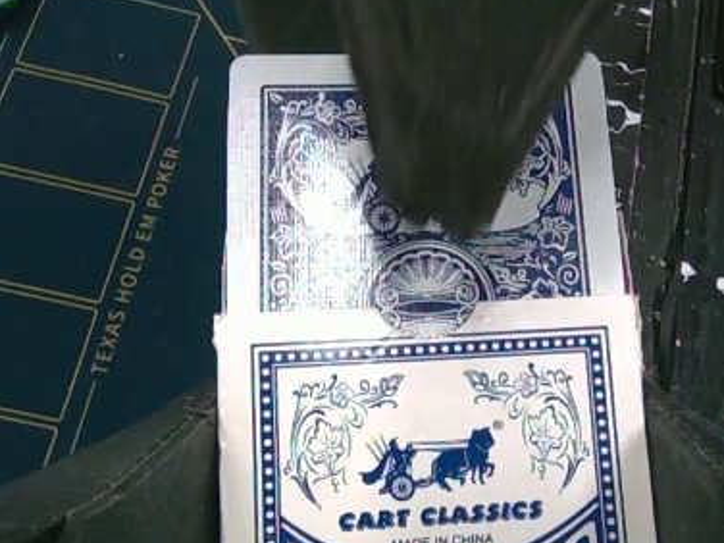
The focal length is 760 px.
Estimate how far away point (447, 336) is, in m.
0.116
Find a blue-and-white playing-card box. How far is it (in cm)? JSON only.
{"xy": [441, 536], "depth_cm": 10.9}
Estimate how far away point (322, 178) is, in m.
0.122
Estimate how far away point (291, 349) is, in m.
0.114
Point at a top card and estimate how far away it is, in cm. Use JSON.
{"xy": [320, 241], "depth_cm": 12.0}
